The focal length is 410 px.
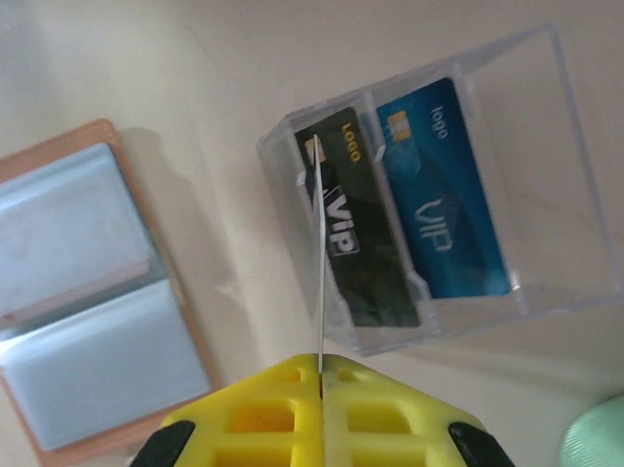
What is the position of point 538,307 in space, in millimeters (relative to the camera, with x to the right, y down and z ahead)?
(116, 38, 209)

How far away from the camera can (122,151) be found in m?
0.203

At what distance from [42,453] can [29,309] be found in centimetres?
7.8

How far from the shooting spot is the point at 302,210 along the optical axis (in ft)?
0.671

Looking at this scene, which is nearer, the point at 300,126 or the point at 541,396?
the point at 300,126

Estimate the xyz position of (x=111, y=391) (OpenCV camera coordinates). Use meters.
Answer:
(-0.101, 0.080, 0.208)

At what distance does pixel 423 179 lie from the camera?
0.536ft

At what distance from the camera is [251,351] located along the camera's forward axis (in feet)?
0.705

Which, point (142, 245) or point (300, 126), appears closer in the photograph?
point (300, 126)

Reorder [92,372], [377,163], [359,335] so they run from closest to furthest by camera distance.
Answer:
[377,163], [359,335], [92,372]

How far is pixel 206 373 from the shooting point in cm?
21.0

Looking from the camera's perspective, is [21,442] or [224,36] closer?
[224,36]

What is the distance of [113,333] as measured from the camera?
0.674 feet

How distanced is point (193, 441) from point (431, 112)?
13.6 centimetres

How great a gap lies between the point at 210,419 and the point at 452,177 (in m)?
0.125

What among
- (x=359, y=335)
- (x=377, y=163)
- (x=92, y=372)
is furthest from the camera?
(x=92, y=372)

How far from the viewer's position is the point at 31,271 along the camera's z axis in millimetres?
203

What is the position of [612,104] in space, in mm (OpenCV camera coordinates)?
(149, -64, 200)

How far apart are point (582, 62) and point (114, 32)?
0.761 feet

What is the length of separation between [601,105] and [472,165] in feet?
0.348

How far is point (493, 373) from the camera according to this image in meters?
0.213

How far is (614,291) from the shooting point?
208 millimetres

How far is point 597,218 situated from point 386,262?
121mm
